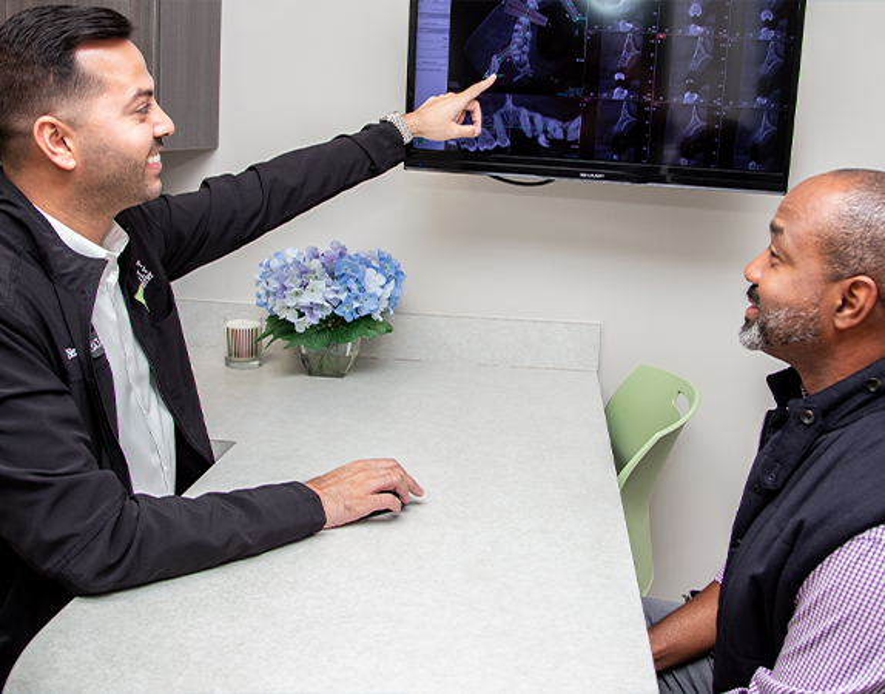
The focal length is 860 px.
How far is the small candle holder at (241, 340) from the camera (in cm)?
241.8
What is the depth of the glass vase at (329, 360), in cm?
233.0
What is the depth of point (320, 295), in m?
2.25
